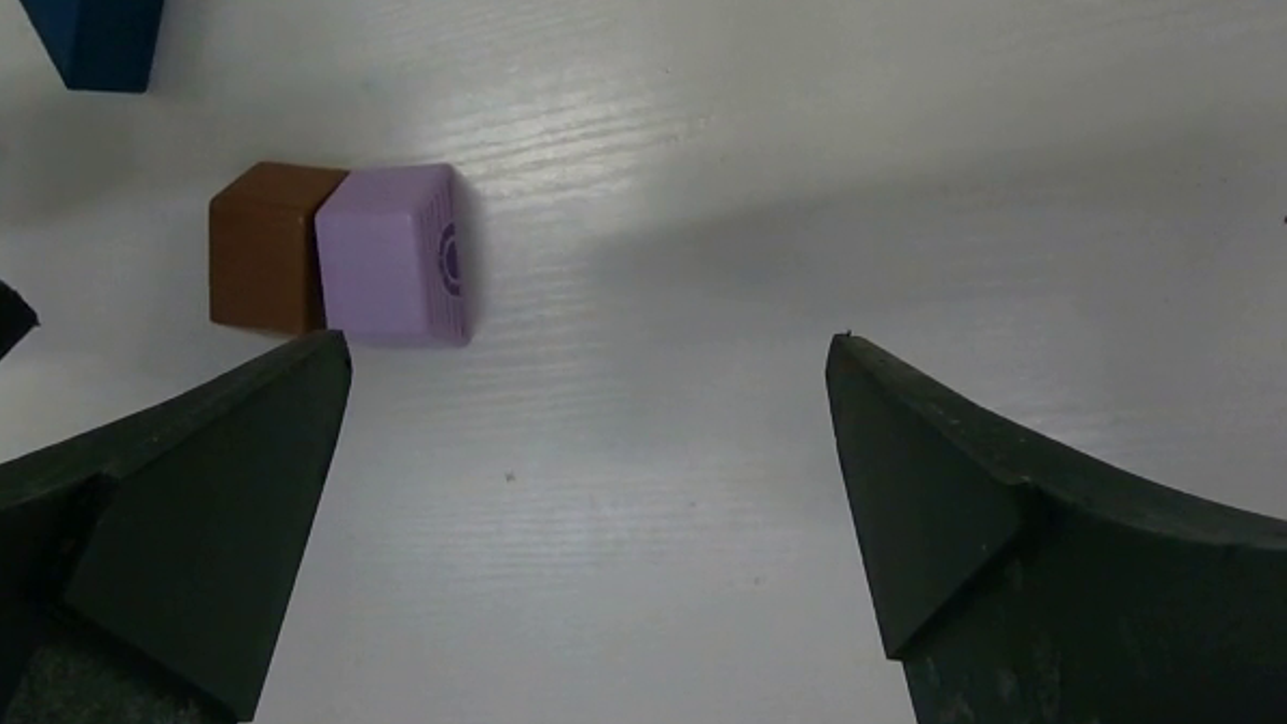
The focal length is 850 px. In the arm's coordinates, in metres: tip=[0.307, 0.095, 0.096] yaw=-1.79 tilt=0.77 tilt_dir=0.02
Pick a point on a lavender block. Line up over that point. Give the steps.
Lavender block: at (384, 229)
Spot straight below the gripper: (667, 279)
Error right in the image ~ -0.068 m
Error up in the image ~ 0.015 m
Image right, in the arm's axes = (cos(yaw), sin(yaw)) = (cos(-1.79), sin(-1.79)) = (-0.217, -0.976)
Image up, in the arm's axes = (-sin(yaw), cos(yaw)) = (0.976, -0.217)
Move = error right * image right + error up * image up = -0.068 * (-0.217, -0.976) + 0.015 * (0.976, -0.217) = (0.029, 0.063) m
New position = tip + move = (0.307, 0.095) + (0.029, 0.063) = (0.336, 0.158) m
Distance to move = sqrt(0.029**2 + 0.063**2) = 0.069 m
Lined up before the move (within 0.02 m)? 0.069 >= 0.02, so no
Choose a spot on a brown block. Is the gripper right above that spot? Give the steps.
Brown block: at (264, 261)
Spot straight below the gripper: (667, 279)
Error right in the image ~ -0.104 m
Error up in the image ~ 0.006 m
Image right, in the arm's axes = (cos(yaw), sin(yaw)) = (cos(-1.79), sin(-1.79)) = (-0.217, -0.976)
Image up, in the arm's axes = (-sin(yaw), cos(yaw)) = (0.976, -0.217)
Move = error right * image right + error up * image up = -0.104 * (-0.217, -0.976) + 0.006 * (0.976, -0.217) = (0.028, 0.100) m
New position = tip + move = (0.307, 0.095) + (0.028, 0.100) = (0.335, 0.195) m
Distance to move = sqrt(0.028**2 + 0.100**2) = 0.104 m
Lined up (within 0.02 m)? 0.104 >= 0.02, so no
